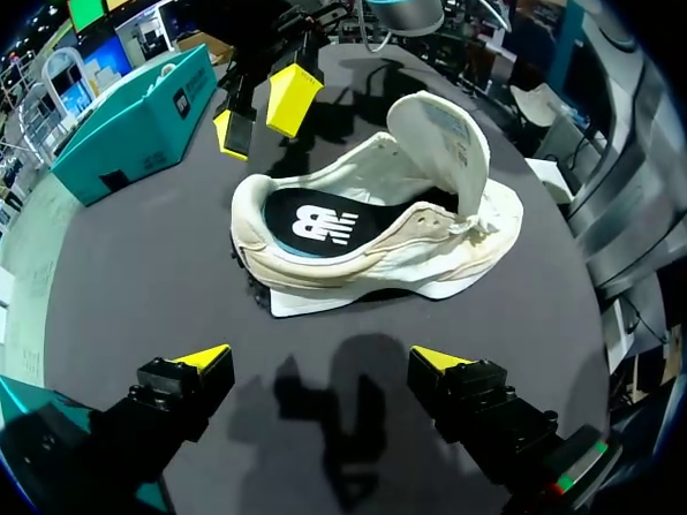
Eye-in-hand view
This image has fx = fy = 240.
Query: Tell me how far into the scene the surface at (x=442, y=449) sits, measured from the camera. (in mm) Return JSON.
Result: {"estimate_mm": 156}
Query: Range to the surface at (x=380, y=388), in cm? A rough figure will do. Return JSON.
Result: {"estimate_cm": 19}
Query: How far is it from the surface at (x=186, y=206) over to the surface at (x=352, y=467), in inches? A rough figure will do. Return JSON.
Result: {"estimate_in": 14}
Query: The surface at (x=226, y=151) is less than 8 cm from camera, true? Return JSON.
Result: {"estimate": false}
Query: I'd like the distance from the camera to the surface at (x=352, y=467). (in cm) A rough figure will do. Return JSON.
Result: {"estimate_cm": 15}
